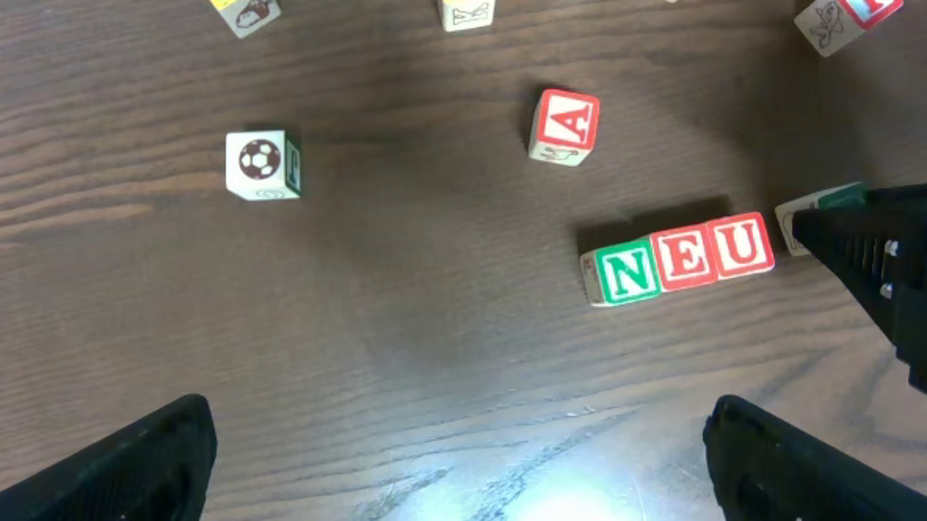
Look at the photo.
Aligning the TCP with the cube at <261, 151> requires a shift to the left.
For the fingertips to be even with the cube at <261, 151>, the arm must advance 0.181 metres.
